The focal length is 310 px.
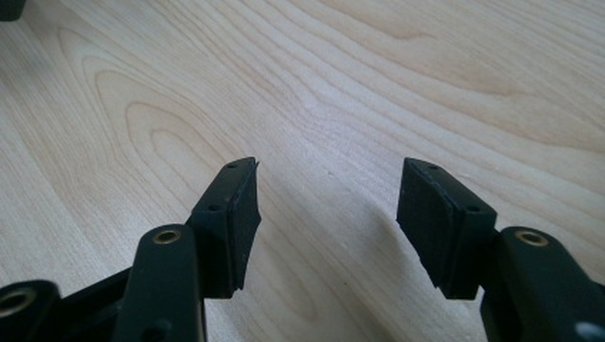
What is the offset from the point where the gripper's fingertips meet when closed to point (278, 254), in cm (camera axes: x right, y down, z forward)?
(-1.7, 2.4, 0.0)

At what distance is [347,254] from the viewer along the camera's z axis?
0.112m

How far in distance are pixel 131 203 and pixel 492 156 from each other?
147 mm

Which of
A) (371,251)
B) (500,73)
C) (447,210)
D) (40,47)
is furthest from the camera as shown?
(40,47)

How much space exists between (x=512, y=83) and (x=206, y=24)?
153 millimetres

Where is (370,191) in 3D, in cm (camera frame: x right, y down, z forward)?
(2.7, 0.8, 12.1)

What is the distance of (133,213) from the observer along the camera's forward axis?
4.80 inches

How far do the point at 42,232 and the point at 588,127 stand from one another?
225mm

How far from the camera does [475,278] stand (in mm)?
74

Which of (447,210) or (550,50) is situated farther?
(550,50)

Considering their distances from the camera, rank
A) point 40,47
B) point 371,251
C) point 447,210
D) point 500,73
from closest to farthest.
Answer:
point 447,210, point 371,251, point 500,73, point 40,47

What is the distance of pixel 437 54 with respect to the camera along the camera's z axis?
0.485ft

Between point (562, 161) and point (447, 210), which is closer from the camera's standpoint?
point (447, 210)

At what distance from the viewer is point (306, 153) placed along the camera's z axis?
0.425ft

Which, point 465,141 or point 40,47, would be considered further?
point 40,47

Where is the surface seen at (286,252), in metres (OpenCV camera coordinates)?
(-0.006, 0.030, 0.113)

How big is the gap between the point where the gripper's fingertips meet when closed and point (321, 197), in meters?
0.010

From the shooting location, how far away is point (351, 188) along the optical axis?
4.80 inches

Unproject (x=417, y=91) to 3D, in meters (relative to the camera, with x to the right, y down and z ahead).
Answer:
(0.052, -0.036, 0.139)

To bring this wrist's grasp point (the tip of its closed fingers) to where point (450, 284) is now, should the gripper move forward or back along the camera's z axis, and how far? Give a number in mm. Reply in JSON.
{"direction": "back", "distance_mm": 37}

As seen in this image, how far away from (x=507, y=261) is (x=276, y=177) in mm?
83

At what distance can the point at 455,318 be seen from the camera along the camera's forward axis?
10.1 centimetres

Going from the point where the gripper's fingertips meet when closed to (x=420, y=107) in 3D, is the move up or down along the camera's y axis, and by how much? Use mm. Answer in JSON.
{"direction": "up", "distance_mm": 34}

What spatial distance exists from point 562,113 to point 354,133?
8.9 centimetres

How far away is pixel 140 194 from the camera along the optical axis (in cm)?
12.5

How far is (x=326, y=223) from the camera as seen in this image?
11.7 cm

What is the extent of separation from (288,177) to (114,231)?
7.1 centimetres
